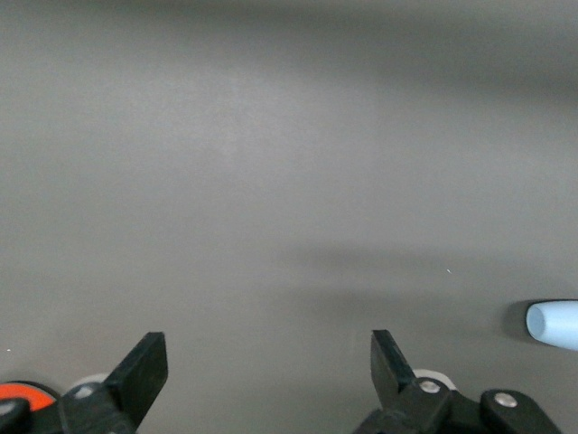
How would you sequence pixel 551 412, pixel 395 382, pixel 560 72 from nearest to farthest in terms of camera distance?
pixel 395 382, pixel 560 72, pixel 551 412

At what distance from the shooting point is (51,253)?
0.549 meters

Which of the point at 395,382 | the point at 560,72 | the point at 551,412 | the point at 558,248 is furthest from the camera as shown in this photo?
the point at 551,412

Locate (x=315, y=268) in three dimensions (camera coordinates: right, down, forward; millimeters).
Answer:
(37, 75, 545)

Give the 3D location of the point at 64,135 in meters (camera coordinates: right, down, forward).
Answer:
(-0.341, -0.129, 0.521)

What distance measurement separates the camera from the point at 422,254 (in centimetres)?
54.0

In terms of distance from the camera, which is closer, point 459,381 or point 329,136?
point 329,136

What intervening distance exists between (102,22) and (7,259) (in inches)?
15.54

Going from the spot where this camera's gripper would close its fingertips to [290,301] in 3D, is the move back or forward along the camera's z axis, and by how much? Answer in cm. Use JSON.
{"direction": "forward", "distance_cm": 39.0}

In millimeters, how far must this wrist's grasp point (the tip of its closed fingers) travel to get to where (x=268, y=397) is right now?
475

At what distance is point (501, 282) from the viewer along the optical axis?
54.5cm

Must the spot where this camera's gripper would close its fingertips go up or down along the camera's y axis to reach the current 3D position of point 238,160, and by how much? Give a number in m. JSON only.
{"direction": "up", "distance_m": 0.152}

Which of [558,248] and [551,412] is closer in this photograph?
[558,248]

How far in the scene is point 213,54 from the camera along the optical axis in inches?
19.75

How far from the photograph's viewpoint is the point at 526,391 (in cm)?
57.2

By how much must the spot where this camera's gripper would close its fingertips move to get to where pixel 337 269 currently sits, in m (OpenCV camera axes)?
(0.081, 0.014, 0.381)

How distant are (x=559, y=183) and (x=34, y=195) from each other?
80.0cm

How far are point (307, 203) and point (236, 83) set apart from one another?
0.204 m

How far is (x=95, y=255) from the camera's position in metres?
0.548

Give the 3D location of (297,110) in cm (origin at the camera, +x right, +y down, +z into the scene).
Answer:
(0.8, -16.1, 51.2)

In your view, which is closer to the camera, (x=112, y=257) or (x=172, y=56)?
(x=172, y=56)

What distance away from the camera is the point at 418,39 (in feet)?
1.624

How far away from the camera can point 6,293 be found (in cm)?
56.0

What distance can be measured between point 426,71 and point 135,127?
43.3cm

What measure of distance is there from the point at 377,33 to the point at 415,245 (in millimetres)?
314

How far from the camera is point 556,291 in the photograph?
54.7 cm

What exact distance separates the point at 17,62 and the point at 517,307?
845 millimetres
